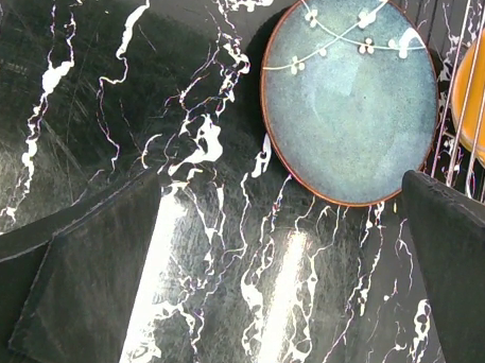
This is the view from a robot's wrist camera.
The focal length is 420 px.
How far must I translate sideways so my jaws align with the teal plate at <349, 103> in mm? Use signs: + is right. 61
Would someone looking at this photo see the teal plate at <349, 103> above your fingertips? yes
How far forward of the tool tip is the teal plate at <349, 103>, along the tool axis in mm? 204
